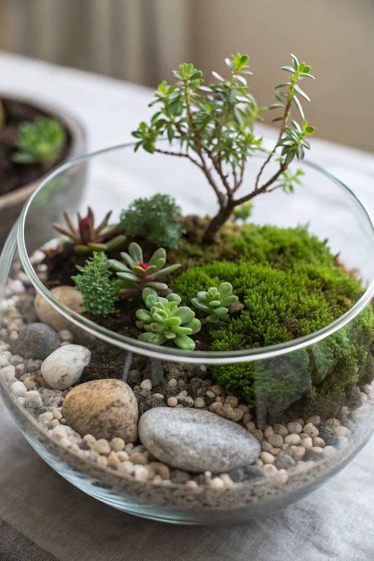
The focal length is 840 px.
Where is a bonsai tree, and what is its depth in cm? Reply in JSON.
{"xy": [226, 130], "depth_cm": 64.0}
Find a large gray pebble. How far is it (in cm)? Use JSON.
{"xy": [196, 439], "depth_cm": 53.0}
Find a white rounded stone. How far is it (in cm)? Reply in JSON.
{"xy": [65, 366], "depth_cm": 57.1}
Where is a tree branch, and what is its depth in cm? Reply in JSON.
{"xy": [275, 148], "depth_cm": 61.0}
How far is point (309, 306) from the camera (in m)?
0.60
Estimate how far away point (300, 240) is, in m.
0.70
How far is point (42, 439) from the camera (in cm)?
56.3
